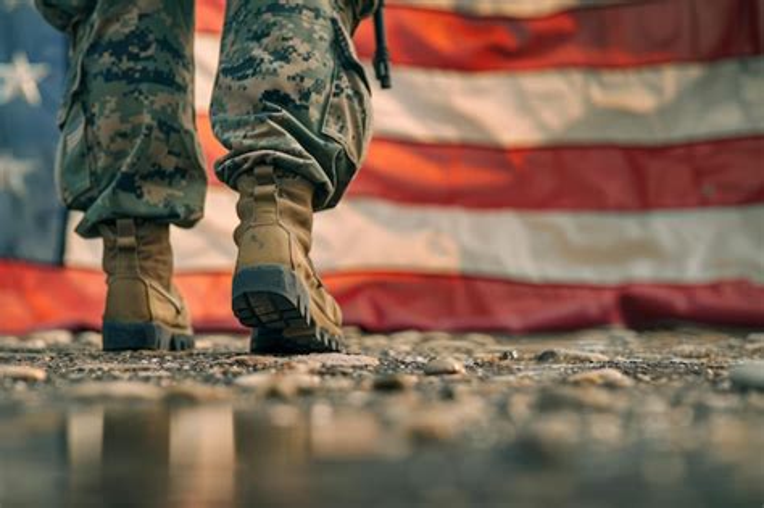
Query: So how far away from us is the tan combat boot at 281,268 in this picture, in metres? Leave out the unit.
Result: 2.13
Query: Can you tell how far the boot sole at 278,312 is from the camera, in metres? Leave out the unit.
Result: 2.14
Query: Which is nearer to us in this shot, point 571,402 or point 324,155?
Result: point 571,402
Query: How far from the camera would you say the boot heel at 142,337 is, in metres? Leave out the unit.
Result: 2.39
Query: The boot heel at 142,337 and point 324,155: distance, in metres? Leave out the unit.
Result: 0.38
